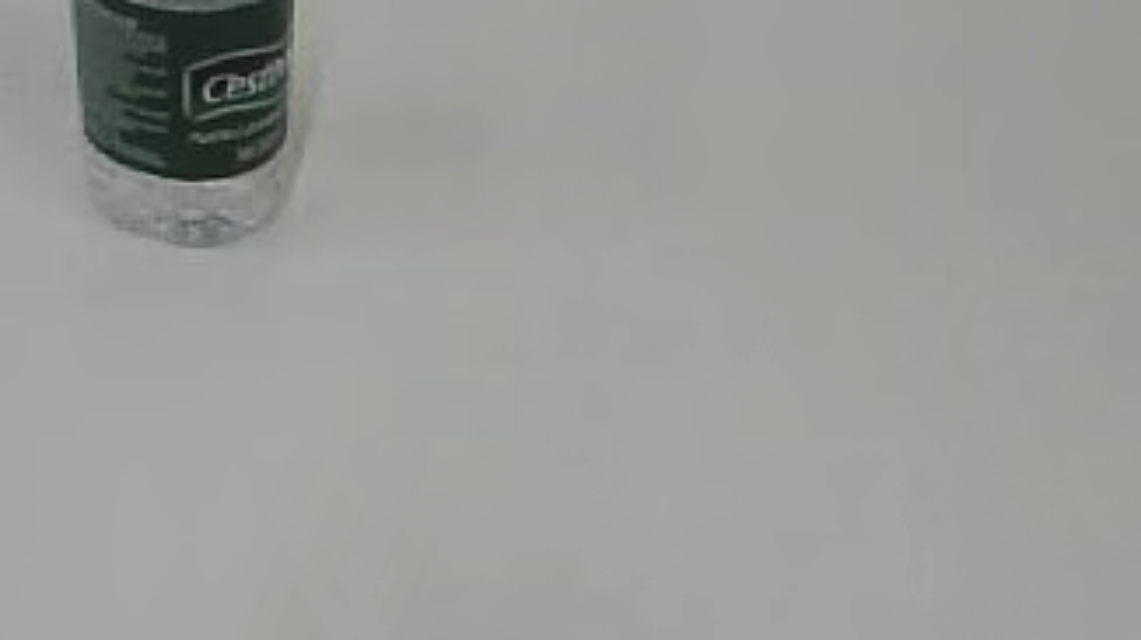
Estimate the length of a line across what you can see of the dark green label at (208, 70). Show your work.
Physical size ≈ 5.5 cm
Opposite edges: (78, 66), (288, 73)
Size in the image = √((288 − 78)² + (73 − 66)²) = 210 px
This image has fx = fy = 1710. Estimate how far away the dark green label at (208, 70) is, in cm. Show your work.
Depth = focal length × physical size / size in the image = 1710 × 5.5 / 210 = 44.8 cm
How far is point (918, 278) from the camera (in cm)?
51.2
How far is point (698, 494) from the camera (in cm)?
44.9
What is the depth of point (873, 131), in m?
0.56
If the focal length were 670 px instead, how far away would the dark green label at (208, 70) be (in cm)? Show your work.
Depth = focal length × physical size / size in the image = 670 × 5.5 / 210 = 17.5 cm
